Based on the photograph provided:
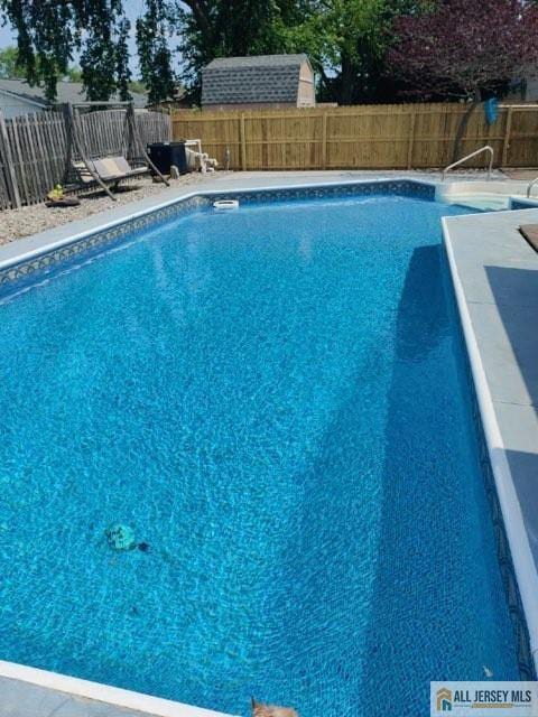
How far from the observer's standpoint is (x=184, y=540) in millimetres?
3283

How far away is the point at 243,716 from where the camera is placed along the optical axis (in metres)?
2.31

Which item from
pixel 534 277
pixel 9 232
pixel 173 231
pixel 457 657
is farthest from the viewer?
pixel 173 231

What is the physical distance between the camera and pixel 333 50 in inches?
1035

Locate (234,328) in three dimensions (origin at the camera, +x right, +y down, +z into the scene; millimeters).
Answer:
(-381, -331, 6402)

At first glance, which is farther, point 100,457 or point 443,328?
point 443,328

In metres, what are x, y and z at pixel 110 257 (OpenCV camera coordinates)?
(-2.56, -1.64, 9.27)

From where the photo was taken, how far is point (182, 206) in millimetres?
12320

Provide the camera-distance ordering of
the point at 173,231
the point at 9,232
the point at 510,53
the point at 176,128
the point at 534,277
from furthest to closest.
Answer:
1. the point at 176,128
2. the point at 510,53
3. the point at 173,231
4. the point at 9,232
5. the point at 534,277

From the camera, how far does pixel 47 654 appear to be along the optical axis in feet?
8.47

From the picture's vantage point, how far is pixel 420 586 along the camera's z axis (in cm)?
292

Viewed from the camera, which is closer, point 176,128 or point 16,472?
point 16,472

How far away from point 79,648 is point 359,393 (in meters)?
2.99

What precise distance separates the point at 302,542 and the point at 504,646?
1149 millimetres

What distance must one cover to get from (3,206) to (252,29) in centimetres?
1794

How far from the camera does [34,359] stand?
228 inches

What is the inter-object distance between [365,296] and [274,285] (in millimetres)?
1332

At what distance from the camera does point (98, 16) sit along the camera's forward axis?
24.6 m

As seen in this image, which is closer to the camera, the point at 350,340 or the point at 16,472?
the point at 16,472

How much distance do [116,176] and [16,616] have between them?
11305mm

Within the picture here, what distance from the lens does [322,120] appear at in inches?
631

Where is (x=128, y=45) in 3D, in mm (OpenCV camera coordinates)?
(-6306, -14043, 25734)

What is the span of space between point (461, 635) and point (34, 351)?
4904 millimetres
